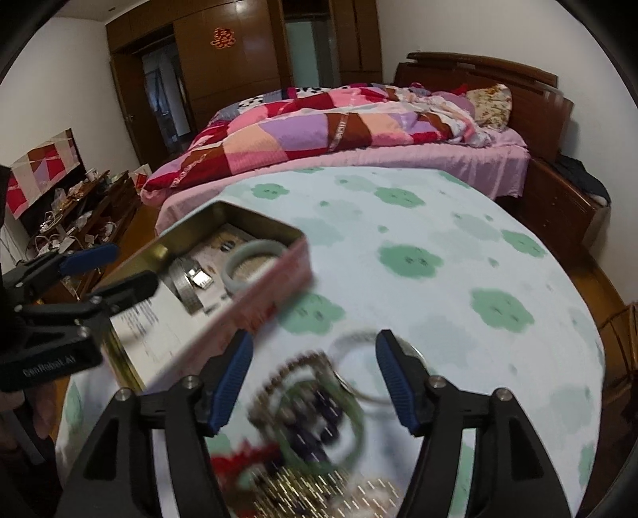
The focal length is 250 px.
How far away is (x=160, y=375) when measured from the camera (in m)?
0.124

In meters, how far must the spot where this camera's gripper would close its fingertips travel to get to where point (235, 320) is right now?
0.069

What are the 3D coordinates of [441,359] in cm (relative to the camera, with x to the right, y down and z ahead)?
(9.9, 6.6, 15.9)

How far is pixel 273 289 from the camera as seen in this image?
0.194 meters

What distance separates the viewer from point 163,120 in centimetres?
303.6

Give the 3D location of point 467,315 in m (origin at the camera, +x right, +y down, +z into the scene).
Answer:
(0.136, 0.038, 0.179)

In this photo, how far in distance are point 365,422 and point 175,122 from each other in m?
5.235

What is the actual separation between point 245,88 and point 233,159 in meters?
2.544

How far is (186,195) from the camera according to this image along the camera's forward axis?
30.36 inches

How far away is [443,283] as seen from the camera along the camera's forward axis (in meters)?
0.206

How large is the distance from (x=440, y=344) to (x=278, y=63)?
11.174ft

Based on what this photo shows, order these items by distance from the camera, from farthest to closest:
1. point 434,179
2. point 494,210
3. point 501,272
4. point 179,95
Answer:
point 179,95, point 434,179, point 494,210, point 501,272

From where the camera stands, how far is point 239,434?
13.8 cm

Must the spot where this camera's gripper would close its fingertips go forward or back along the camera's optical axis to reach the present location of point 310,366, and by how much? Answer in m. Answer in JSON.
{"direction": "forward", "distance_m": 0.043}

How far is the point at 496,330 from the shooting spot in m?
0.161

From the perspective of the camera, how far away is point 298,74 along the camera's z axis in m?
2.855

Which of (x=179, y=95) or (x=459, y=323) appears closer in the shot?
(x=459, y=323)

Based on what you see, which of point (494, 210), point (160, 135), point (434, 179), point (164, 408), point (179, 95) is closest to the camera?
point (164, 408)

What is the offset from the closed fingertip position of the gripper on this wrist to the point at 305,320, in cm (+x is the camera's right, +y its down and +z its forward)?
(-0.6, 0.4, 7.3)

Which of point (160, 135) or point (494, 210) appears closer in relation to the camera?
point (494, 210)

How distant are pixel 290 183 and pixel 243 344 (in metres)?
0.311

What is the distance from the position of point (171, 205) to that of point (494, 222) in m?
0.926

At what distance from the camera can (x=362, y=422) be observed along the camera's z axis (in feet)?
0.446

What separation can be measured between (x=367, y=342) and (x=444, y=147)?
1.085 m

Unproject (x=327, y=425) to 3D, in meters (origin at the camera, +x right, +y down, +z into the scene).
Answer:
(0.011, 0.097, 0.133)

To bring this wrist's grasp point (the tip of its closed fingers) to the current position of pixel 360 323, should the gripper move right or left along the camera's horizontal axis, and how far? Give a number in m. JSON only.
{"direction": "right", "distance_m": 0.039}

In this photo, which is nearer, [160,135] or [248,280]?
[248,280]
